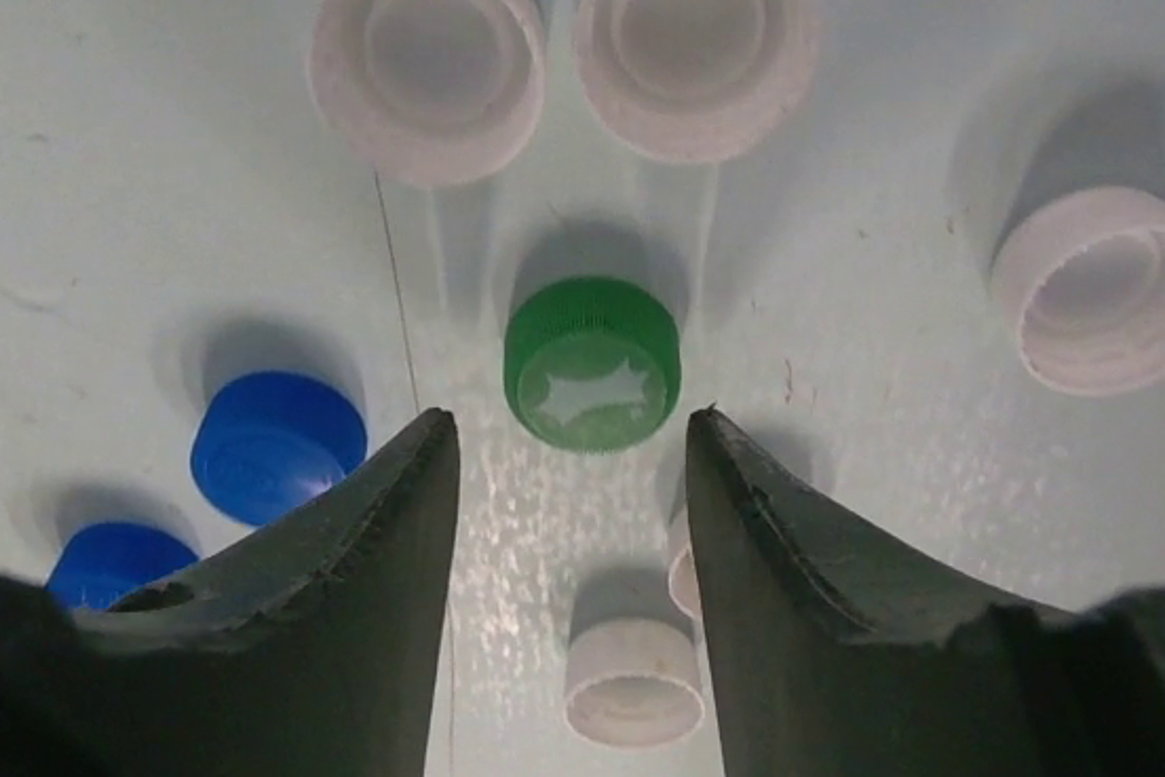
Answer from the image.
Operator: If the blue cap seen at (283, 431) were pushed straight toward the green cap seen at (594, 374), which way would it move from the camera's view, left or right?
a: right
b: left
Robot: a
Operator: If the white bottle cap seen at (1109, 283) were nudged slightly to the left from the camera's view, would the white bottle cap seen at (1109, 283) and the green cap seen at (594, 374) end up further apart or closer together?
a: further apart
b: closer together
Robot: b
Operator: If this image were a map with north pointing down, which of the blue cap seen at (283, 431) or the white bottle cap seen at (1109, 283) would lie further north?
a: the white bottle cap
b: the blue cap
Robot: b
